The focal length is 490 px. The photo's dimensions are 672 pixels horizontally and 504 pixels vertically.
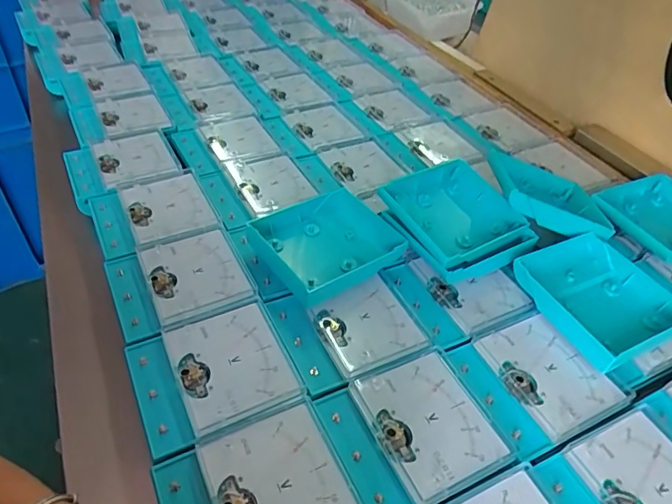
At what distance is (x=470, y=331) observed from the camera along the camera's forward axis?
424 mm

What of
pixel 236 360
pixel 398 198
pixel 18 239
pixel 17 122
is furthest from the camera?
pixel 18 239

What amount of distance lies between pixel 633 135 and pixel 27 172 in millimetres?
1253

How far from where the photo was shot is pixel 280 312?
42.3cm

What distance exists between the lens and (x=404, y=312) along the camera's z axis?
0.433 meters

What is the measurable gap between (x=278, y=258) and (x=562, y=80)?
1.680ft

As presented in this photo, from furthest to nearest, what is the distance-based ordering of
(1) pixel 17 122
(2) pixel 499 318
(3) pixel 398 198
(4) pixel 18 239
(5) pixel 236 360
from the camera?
(4) pixel 18 239
(1) pixel 17 122
(3) pixel 398 198
(2) pixel 499 318
(5) pixel 236 360

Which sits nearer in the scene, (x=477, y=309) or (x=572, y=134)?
(x=477, y=309)

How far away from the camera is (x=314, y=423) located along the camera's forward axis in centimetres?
35.2

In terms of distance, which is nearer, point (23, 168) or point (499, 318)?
point (499, 318)

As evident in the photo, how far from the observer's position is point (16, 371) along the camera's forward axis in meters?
1.196

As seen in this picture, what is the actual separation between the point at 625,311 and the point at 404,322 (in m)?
0.196

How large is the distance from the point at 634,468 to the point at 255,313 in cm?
29.9

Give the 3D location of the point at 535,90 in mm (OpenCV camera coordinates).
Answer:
(291, -236, 726)

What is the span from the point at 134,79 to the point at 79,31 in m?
0.262

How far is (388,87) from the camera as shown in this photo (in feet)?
2.455

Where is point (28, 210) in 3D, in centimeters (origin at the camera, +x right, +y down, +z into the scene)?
(-78.6, -10.7, 124.8)

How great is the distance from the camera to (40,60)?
2.404 ft

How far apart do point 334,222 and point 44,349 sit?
3.573 ft

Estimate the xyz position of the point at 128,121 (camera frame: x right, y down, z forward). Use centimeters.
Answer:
(-26.3, -16.6, 61.8)

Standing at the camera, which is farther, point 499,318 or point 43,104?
point 43,104

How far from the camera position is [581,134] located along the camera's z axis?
65.9 centimetres

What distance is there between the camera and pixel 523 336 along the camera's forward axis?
0.425 metres
